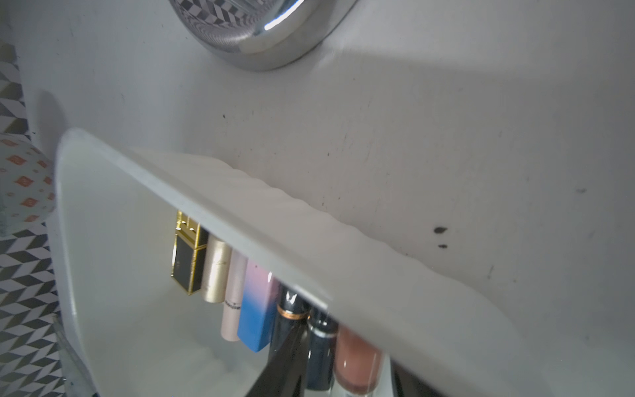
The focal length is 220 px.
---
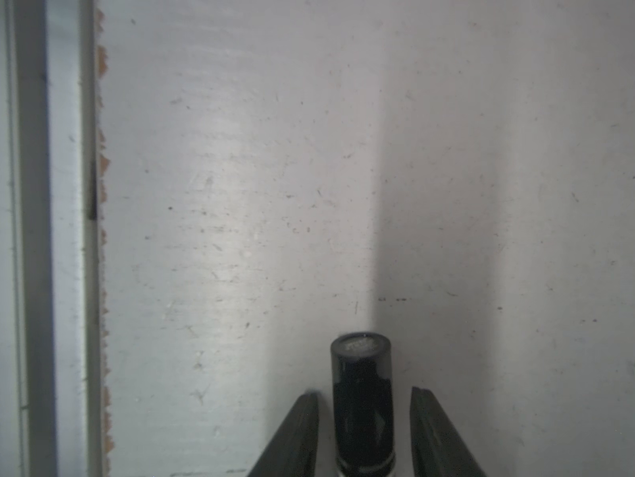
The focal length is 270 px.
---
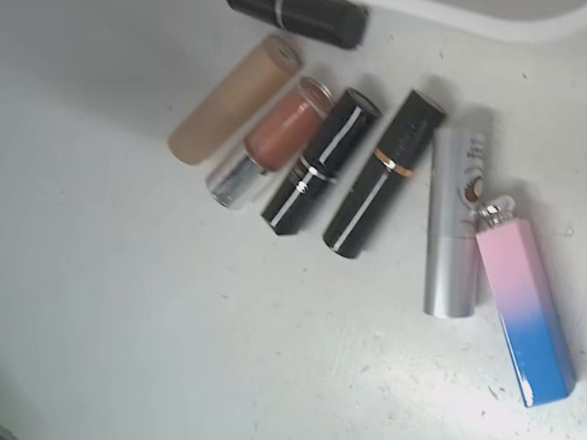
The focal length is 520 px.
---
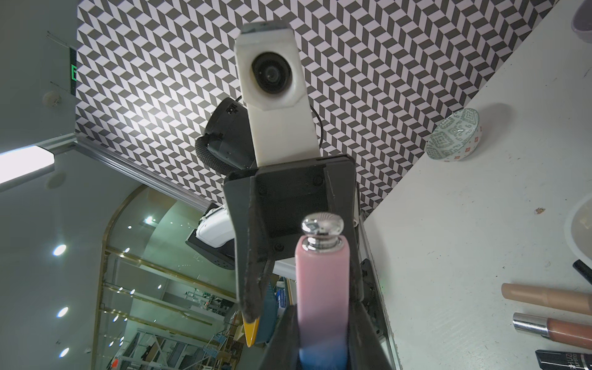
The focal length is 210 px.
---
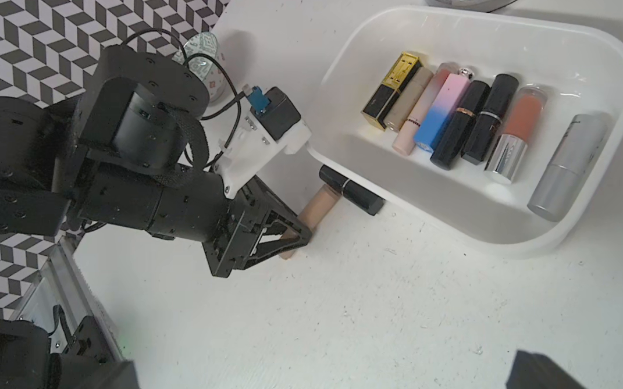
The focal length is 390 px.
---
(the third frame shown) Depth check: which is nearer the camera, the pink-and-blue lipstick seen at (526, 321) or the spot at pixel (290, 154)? The pink-and-blue lipstick seen at (526, 321).
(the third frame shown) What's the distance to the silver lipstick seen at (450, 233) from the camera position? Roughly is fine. 21 centimeters.
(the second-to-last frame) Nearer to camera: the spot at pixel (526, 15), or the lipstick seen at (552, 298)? The lipstick seen at (552, 298).
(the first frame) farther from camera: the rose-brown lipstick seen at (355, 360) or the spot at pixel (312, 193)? The spot at pixel (312, 193).
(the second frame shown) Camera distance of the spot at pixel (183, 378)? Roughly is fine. 9 centimeters.
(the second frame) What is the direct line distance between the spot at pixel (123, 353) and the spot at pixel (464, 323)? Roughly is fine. 12 centimeters.
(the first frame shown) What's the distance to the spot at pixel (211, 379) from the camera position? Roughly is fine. 17 centimeters.
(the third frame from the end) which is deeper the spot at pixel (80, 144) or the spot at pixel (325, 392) The spot at pixel (80, 144).
